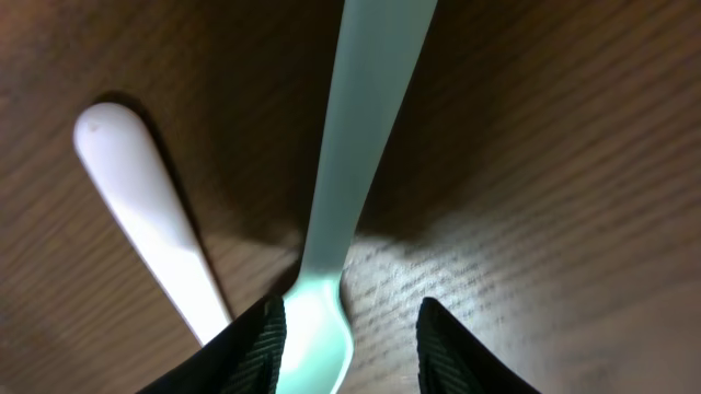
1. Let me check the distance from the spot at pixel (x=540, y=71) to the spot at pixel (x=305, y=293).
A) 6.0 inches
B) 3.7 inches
B)
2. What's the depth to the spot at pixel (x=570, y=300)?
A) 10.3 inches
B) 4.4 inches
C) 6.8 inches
B)
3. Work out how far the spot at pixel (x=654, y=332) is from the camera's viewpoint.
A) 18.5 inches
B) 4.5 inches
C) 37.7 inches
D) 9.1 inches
B)
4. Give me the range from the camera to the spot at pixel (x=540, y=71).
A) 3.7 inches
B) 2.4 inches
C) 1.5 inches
A)
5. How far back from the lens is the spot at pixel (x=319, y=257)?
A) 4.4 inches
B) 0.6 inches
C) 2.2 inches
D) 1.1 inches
A)
